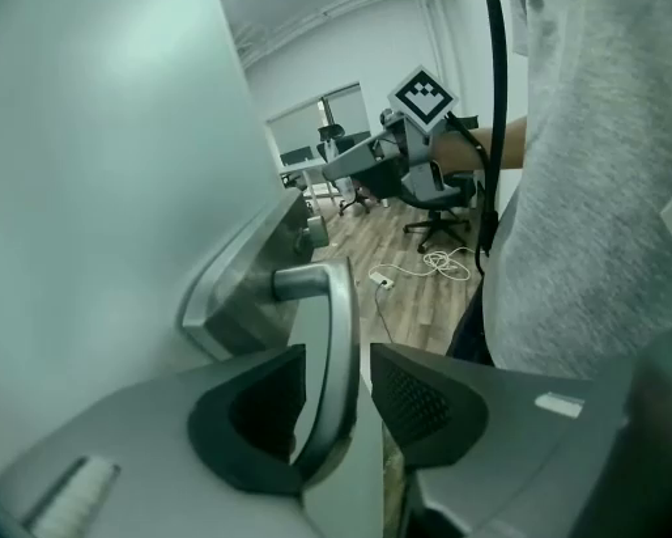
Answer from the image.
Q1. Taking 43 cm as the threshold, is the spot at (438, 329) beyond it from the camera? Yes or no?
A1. yes

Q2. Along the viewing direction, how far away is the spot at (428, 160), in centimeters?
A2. 20.4 cm

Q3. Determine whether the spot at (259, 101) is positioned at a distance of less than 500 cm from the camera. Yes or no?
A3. yes

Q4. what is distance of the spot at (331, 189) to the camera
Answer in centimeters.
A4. 331.5 cm

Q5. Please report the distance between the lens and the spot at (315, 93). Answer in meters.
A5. 2.354 m

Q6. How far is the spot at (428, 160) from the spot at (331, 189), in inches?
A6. 132.8 in

